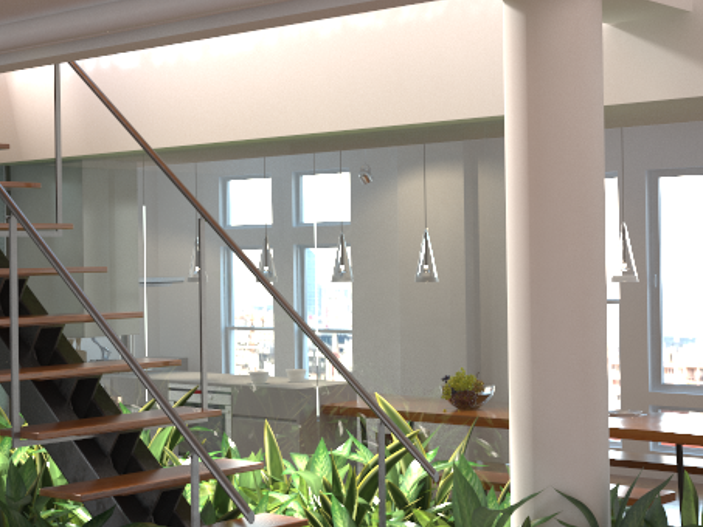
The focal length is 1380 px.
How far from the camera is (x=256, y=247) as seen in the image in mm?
6652

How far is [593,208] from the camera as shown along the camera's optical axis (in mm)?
4487

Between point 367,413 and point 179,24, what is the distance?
309cm

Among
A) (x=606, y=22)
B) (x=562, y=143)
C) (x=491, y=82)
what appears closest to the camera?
(x=562, y=143)

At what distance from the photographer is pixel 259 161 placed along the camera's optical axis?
6.63 meters

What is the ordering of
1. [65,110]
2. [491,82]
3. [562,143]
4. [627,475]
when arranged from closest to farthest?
[562,143], [491,82], [65,110], [627,475]

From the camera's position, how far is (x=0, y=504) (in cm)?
413

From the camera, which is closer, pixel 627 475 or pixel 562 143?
pixel 562 143

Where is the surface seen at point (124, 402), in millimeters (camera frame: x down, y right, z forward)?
(736, -1202, 7299)

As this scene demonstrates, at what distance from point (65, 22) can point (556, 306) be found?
6.08ft

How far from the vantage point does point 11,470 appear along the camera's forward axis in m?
5.14

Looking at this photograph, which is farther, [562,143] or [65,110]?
[65,110]

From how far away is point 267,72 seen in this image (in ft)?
20.9

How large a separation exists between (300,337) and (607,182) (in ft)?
16.1

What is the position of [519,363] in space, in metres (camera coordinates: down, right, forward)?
(0.33, 0.55, 4.53)

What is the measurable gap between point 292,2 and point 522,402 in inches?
72.3

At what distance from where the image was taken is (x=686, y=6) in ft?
16.3

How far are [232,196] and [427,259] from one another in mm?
1242

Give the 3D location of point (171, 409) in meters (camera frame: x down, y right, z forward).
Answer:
(0.40, -0.49, 3.74)

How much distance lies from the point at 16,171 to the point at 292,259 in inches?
87.3

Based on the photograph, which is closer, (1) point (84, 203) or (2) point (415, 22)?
(2) point (415, 22)

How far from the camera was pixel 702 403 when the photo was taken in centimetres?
1013

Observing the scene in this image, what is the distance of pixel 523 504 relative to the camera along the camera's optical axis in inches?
178
